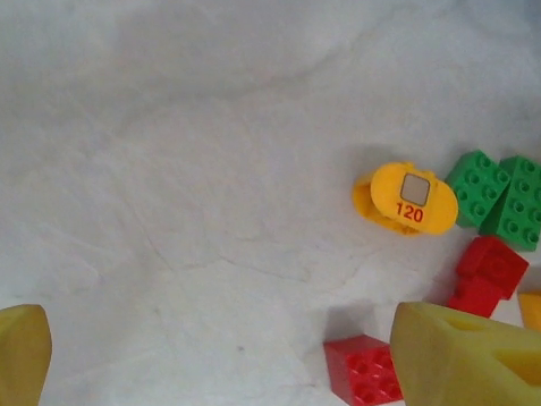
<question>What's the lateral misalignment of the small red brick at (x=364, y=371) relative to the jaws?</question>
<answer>Right: 8.8 cm.</answer>
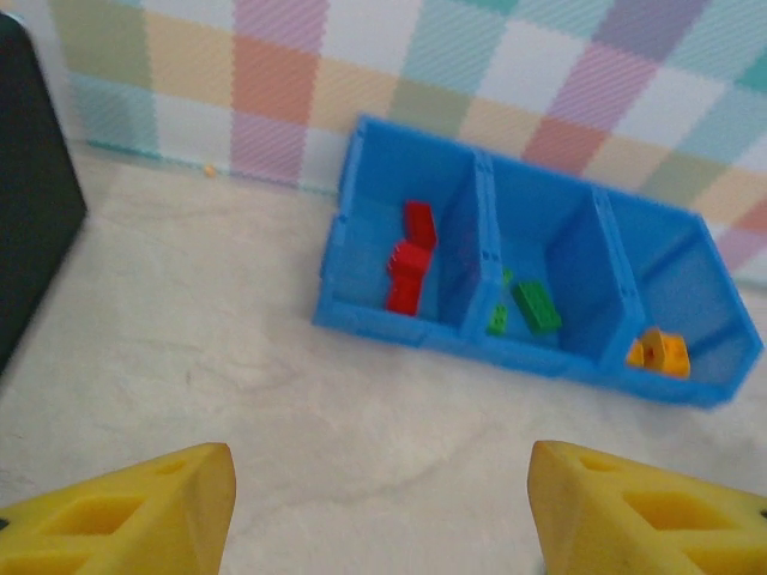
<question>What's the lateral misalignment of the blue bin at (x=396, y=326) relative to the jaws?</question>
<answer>Right: 1.9 cm.</answer>
